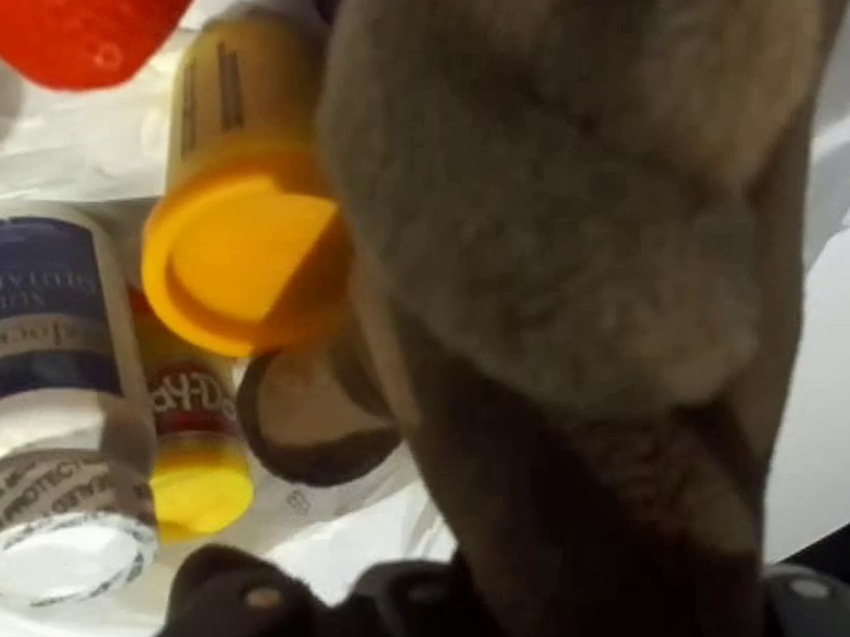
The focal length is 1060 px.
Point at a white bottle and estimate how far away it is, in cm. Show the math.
Location: (29, 349)
Edges: (25, 203), (58, 604)
Size in pixels = √((58 - 25)² + (604 - 203)²) = 402 px
True size ≈ 9.0 cm
Distance = focal length · true size / size in pixels = 1060 · 9.0 / 402 = 23.7 cm
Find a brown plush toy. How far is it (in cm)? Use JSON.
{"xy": [582, 190], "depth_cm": 10.3}
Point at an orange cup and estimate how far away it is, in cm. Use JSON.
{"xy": [248, 251], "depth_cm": 19.9}
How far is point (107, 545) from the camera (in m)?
0.21
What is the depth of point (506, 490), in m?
0.11
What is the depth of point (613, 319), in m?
0.10
